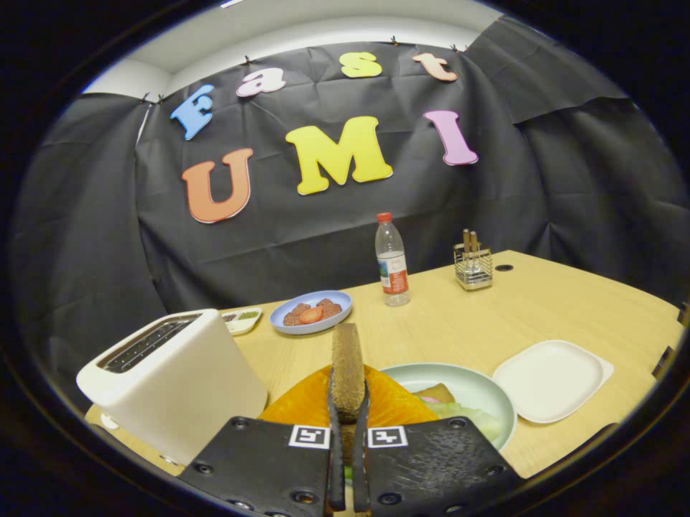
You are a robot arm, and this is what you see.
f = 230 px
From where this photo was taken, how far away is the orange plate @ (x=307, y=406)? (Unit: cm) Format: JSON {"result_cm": 8.4}
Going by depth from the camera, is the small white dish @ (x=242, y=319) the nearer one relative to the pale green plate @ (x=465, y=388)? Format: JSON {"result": false}
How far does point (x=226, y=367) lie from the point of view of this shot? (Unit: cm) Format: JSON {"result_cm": 19.5}
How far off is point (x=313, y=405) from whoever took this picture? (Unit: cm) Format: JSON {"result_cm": 8.5}
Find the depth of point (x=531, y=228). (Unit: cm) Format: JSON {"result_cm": 81.6}
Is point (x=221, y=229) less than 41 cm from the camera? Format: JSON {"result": false}
